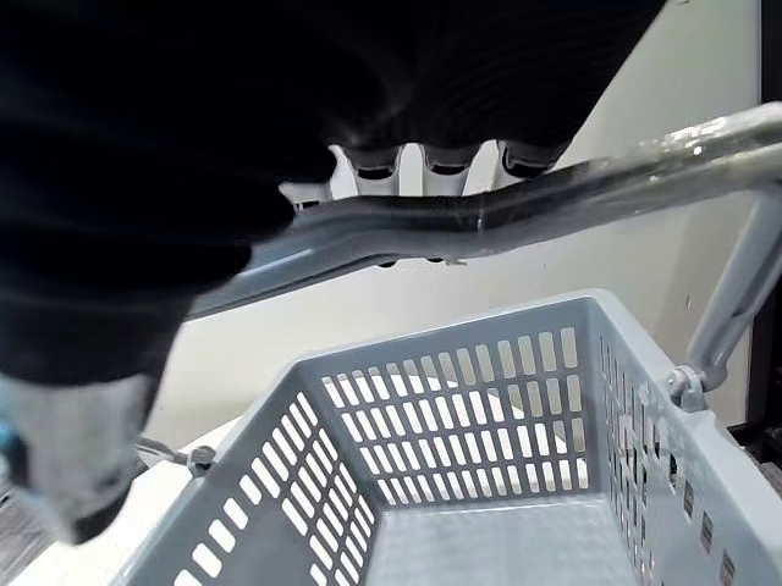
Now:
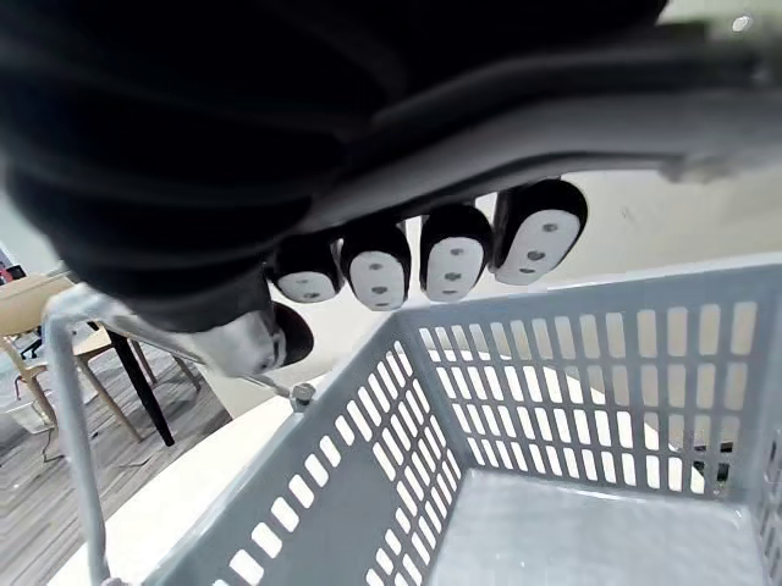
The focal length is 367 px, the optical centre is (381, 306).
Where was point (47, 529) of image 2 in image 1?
out of view
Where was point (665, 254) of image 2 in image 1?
[566, 266]
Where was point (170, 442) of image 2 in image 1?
hidden
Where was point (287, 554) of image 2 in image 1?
out of view
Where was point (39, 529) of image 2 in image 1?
out of view
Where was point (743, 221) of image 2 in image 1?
[629, 233]
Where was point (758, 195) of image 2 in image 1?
hidden
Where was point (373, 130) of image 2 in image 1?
moved
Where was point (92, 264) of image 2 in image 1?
on the gripper
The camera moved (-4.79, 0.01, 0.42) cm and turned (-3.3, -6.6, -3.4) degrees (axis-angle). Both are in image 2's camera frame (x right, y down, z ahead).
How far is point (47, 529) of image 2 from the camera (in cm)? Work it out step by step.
Match in image 1: out of view, so can't triangulate
Depth by eye ≈ 137.6 cm
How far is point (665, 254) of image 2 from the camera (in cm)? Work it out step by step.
Match in image 1: (566, 266)
Lens distortion: small
Without the rotation = (566, 266) rotated by (3.3, 6.6, 3.4) degrees = (627, 254)
Disparity in x = 627 - 665 = -38 px
Pixels from centre = 627 - 381 = 246 px
Depth = (focal length × move right - pixels from centre × move ahead) / disparity = (367 × (-4.79) - 246 × 0.42) / (-38) = (-1757.93 - 103.32) / (-38) = -1861.25 / (-38) = 49.0 cm
